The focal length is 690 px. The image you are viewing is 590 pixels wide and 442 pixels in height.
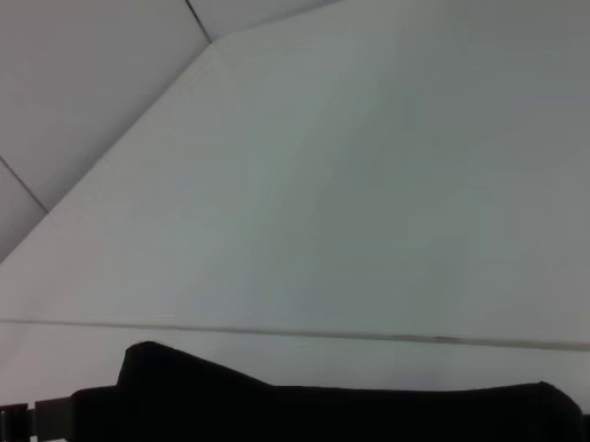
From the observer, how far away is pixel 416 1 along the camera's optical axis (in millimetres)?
851

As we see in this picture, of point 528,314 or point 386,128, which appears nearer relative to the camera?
point 528,314

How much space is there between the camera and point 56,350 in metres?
0.618

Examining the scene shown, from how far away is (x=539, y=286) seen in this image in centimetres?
41.0

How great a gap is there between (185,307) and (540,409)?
33.8cm

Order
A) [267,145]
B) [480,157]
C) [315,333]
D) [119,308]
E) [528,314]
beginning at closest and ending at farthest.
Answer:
[528,314], [315,333], [480,157], [119,308], [267,145]

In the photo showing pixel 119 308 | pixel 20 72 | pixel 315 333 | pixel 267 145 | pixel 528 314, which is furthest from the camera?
pixel 20 72

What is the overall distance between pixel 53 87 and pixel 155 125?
0.435ft

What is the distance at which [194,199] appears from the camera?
72.0 cm

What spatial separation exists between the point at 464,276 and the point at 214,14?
2.473ft

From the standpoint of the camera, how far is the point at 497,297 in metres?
0.419

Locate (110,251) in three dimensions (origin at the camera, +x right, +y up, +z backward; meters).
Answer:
(-0.187, -0.031, -0.719)

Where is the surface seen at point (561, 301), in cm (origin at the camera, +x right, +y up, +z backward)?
(15.3, -4.6, -39.3)

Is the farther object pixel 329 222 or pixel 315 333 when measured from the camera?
pixel 329 222

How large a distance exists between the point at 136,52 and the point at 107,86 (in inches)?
2.93

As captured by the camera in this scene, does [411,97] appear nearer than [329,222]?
No

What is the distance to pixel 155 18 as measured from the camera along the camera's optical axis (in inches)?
40.54

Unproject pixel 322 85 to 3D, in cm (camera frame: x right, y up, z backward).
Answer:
(3.1, 15.4, -78.9)

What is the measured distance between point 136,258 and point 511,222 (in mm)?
369

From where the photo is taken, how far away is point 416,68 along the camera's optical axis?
2.334ft

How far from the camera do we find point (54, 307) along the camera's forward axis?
68.2 centimetres

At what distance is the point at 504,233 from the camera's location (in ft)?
1.508

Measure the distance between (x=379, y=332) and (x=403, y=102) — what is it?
29.6 cm
